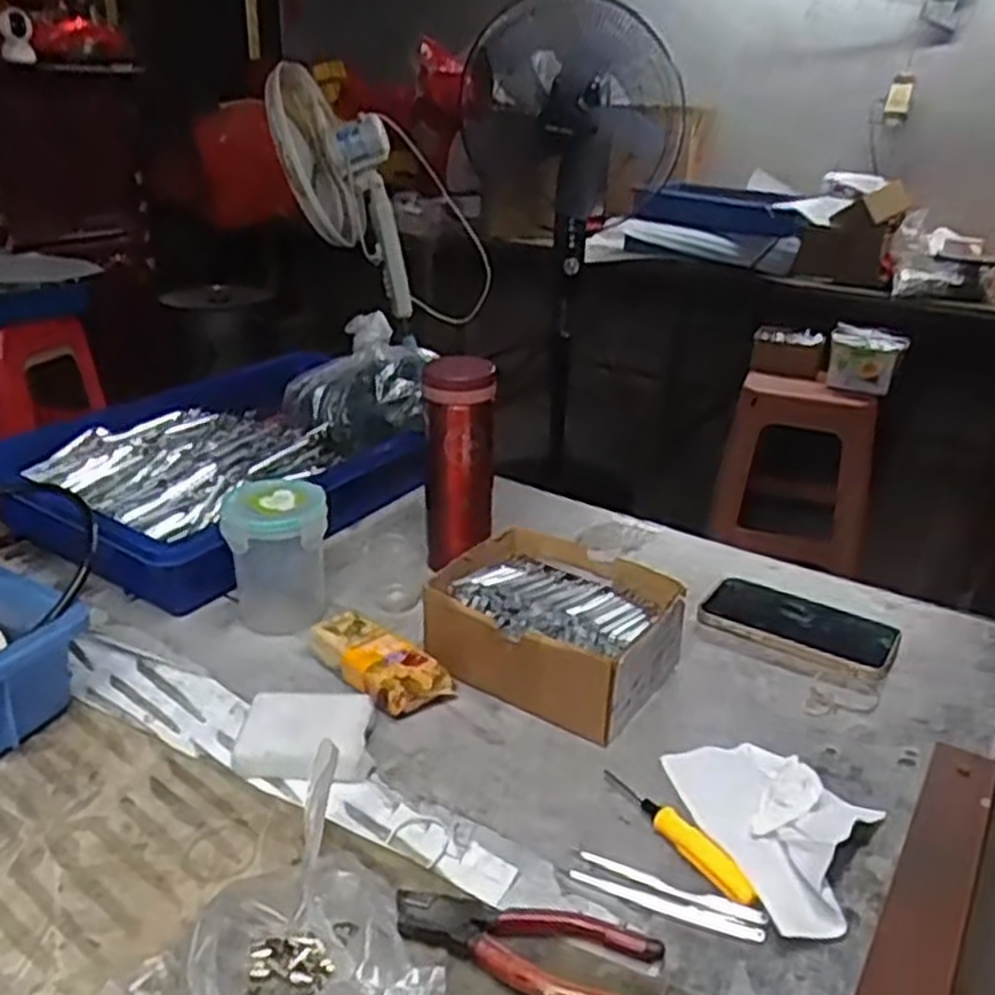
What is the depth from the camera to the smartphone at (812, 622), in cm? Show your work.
Opposite edges: (704, 599), (894, 659)
Real size across the view ≈ 16.0 cm
Size in the image = sqrt((894 - 704)^2 + (659 - 599)^2) = 199 px
Focal length ≈ 880 px
Depth = focal length * real size / size in the image = 880 * 16.0 / 199 = 70.8 cm
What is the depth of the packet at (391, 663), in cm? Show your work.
Opposite edges: (324, 619), (432, 703)
Real size across the view ≈ 9.9 cm
Size in the image = sqrt((432 - 324)^2 + (703 - 619)^2) = 137 px
Depth = focal length * real size / size in the image = 880 * 9.9 / 137 = 63.6 cm
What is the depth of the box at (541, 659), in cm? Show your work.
Opposite edges: (434, 576), (666, 681)
Real size across the view ≈ 18.8 cm
Size in the image = sqrt((666 - 434)^2 + (681 - 576)^2) = 255 px
Depth = focal length * real size / size in the image = 880 * 18.8 / 255 = 64.9 cm
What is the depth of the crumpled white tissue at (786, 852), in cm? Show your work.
Opposite edges: (698, 748), (841, 937)
Real size across the view ≈ 13.9 cm
Size in the image = sqrt((841 - 698)^2 + (937 - 748)^2) = 237 px
Depth = focal length * real size / size in the image = 880 * 13.9 / 237 = 51.6 cm
